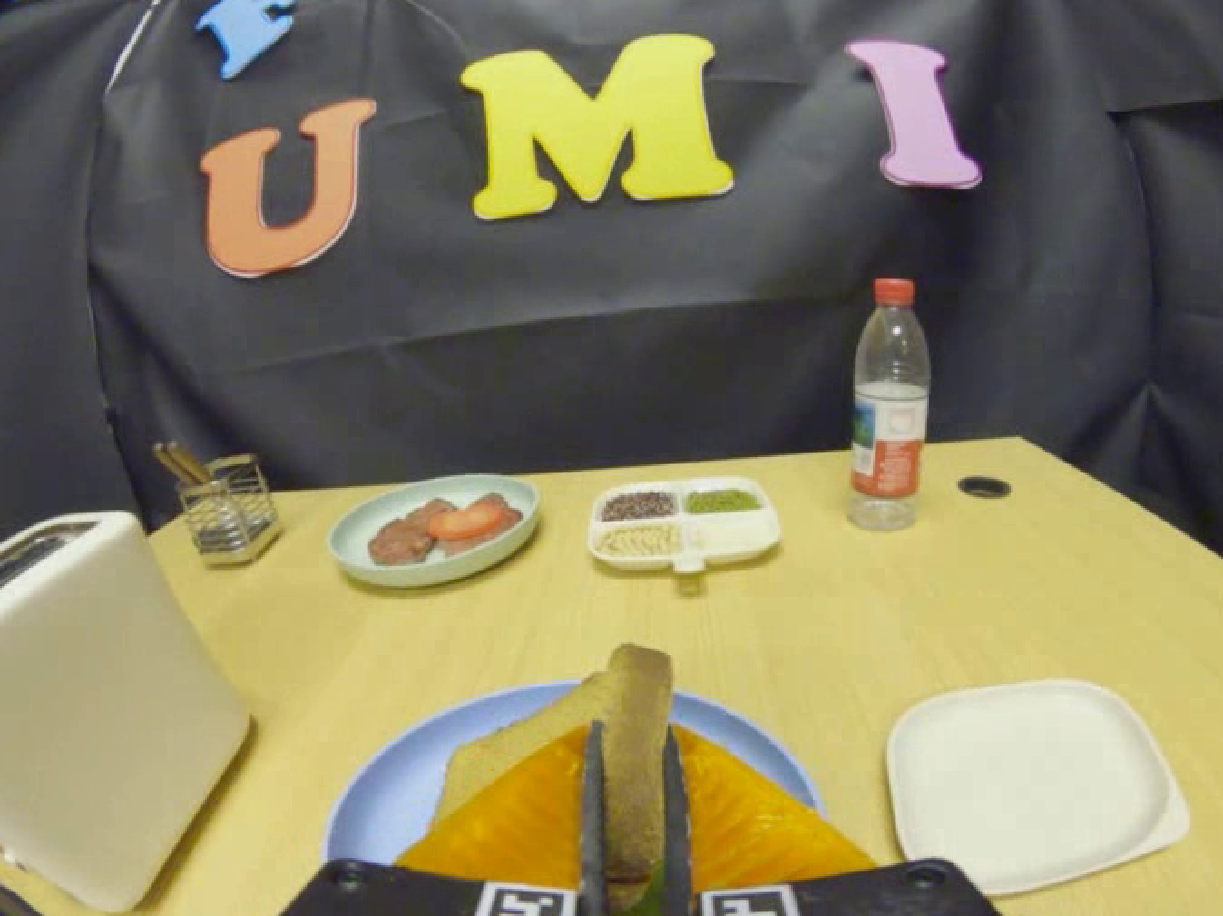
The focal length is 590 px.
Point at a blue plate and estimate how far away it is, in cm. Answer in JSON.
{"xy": [385, 813], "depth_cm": 20.1}
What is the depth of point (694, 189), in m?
0.694
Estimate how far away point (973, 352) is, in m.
0.772
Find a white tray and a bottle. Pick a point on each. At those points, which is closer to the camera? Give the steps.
White tray: at (723, 535), depth ≈ 47.9 cm
Bottle: at (893, 350), depth ≈ 42.6 cm
Depths: 42.6 < 47.9
Closer: bottle
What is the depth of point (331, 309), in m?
0.704
